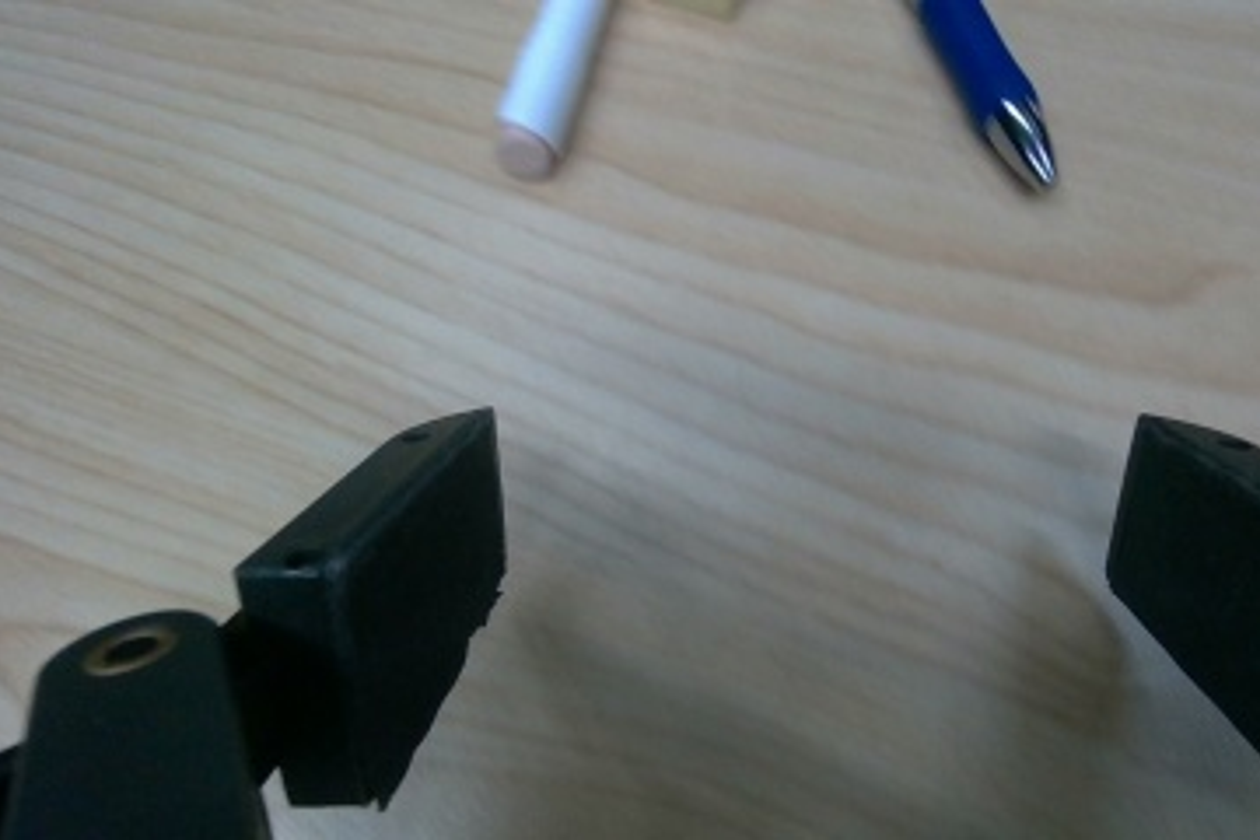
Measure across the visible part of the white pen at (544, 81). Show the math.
True size ~ 1.3 cm
Endpoints: (514, 72), (581, 94)
Size in pixels = sqrt((581 - 514)**2 + (94 - 72)**2) = 71 px
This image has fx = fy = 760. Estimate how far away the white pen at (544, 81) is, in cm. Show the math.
Distance = focal length * true size / size in pixels = 760 * 1.3 / 71 = 13.9 cm
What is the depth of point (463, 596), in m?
0.082
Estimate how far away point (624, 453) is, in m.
0.118
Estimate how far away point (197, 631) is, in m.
0.060
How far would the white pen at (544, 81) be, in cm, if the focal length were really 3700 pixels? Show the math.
Distance = focal length * true size / size in pixels = 3700 * 1.3 / 71 = 67.7 cm
